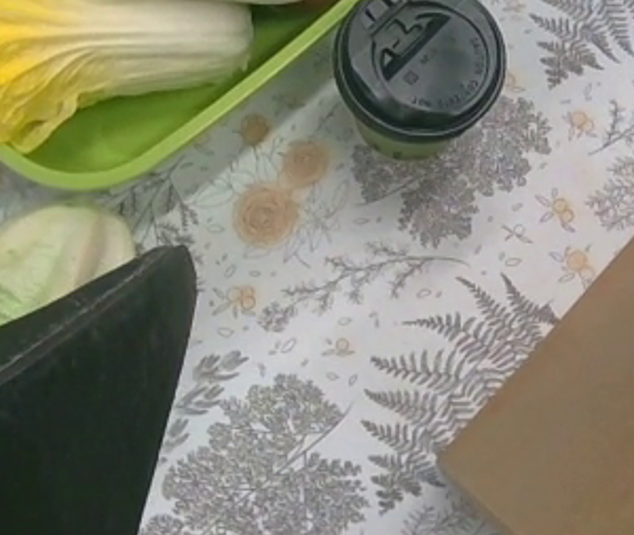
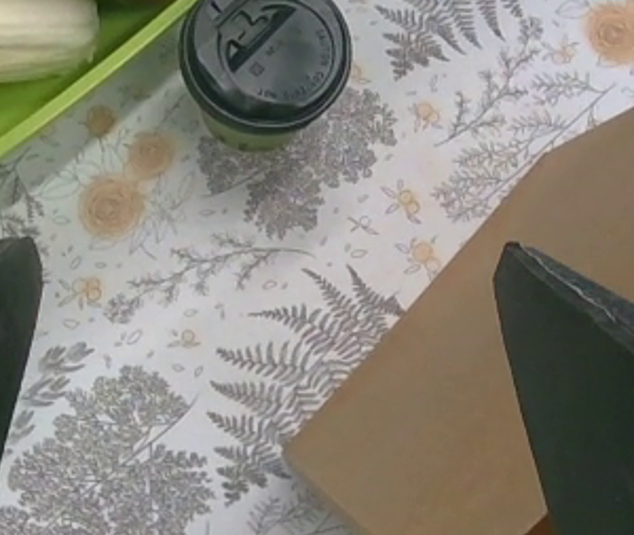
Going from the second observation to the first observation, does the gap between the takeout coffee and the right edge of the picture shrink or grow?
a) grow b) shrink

b)

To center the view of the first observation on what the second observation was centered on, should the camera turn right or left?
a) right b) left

a)

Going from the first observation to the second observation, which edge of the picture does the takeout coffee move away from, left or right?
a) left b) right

b)

